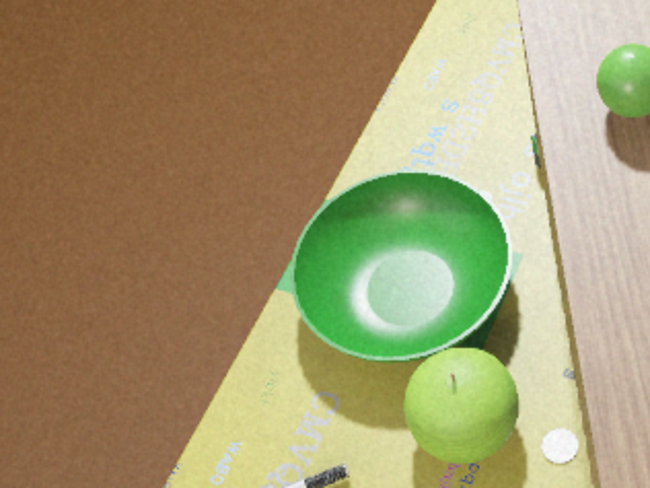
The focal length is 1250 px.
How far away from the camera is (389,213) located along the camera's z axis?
100.5 centimetres

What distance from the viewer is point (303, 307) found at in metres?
0.948

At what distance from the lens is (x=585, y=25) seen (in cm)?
70.9

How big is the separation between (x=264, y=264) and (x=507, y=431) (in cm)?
127.8

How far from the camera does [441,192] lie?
0.989 meters

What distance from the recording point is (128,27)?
8.157 ft

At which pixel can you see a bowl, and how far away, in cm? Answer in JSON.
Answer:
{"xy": [402, 266], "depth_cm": 99.1}

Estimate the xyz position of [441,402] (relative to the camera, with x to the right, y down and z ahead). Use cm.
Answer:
(7.8, 10.7, 84.3)

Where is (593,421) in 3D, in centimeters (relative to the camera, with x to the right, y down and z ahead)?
(12.5, 8.3, 57.6)

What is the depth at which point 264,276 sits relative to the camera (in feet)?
6.873

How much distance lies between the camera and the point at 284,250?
6.938 feet

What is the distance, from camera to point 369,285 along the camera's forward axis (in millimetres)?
988

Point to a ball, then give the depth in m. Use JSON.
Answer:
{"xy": [632, 81], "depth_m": 0.635}
